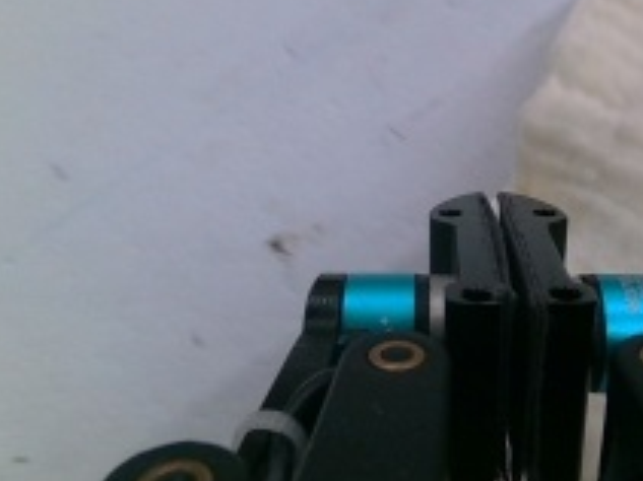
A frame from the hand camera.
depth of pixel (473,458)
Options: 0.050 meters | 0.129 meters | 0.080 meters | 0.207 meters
0.080 meters
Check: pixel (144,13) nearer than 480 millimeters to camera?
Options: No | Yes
Yes
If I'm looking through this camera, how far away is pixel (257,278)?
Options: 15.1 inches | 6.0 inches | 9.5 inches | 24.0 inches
6.0 inches
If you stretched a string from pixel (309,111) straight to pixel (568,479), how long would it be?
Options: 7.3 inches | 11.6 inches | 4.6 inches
4.6 inches
